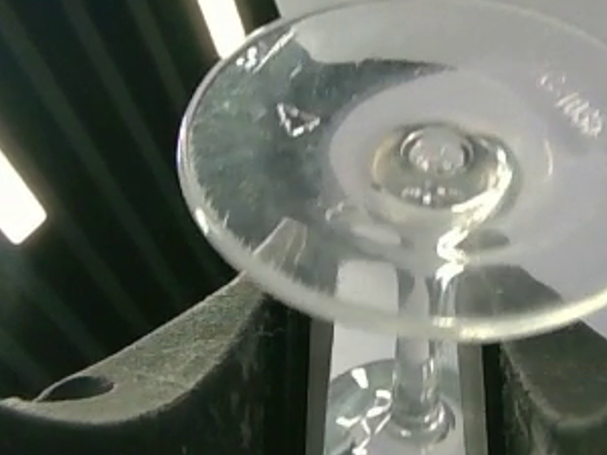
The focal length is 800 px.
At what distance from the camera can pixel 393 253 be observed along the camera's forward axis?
0.095m

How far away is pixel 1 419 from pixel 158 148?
2.337 metres

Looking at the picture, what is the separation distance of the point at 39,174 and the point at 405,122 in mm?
2111

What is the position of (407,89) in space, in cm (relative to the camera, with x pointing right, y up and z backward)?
(1.5, 2.0, -11.3)

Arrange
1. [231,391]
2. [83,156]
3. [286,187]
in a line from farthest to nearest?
[83,156]
[286,187]
[231,391]

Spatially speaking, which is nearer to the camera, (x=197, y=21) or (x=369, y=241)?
(x=369, y=241)

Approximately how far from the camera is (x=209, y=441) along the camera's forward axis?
0.227ft

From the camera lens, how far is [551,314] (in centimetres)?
8.6

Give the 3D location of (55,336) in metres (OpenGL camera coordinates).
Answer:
(-0.681, -0.297, -2.379)

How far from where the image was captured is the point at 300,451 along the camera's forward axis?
0.367 feet

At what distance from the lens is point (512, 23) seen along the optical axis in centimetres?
11.9

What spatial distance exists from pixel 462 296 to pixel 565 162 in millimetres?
26

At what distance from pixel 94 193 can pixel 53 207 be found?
0.386 ft

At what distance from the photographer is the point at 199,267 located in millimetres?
2662

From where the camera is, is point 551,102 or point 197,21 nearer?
point 551,102

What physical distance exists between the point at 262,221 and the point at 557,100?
4.6 cm

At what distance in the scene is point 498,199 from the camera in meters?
0.100

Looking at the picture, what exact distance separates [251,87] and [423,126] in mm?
25

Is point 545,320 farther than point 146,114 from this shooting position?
No

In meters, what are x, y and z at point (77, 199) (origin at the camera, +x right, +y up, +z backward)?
(-0.594, 0.082, -2.227)

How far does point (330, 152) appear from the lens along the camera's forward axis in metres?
0.107

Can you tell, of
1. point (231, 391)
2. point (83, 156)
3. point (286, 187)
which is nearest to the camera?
point (231, 391)

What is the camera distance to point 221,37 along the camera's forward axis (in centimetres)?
223.9
